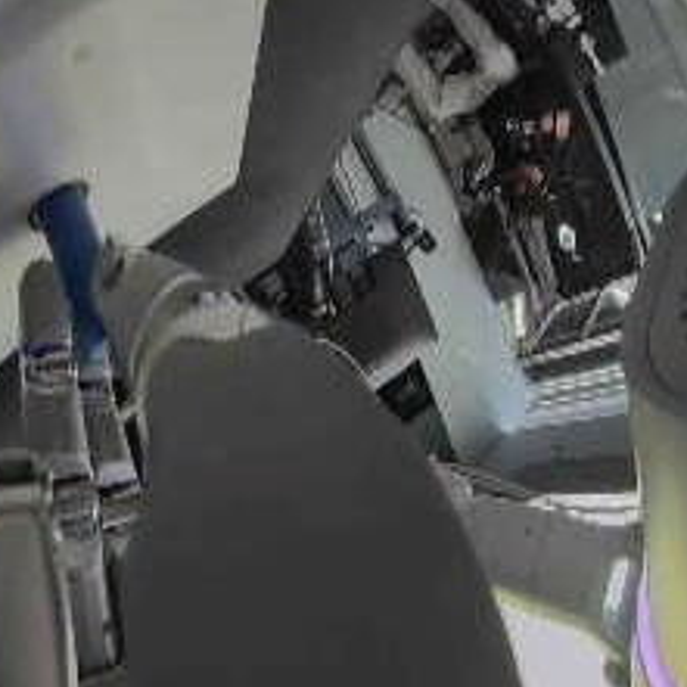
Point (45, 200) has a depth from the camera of 0.10 metres.
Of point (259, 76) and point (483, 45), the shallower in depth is point (259, 76).
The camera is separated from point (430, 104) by 2.47 metres.
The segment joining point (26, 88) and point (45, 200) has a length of 0.04 metres.
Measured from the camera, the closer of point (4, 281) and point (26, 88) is point (26, 88).
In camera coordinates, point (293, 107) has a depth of 0.21 metres.
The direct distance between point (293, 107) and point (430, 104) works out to 2.56 metres.
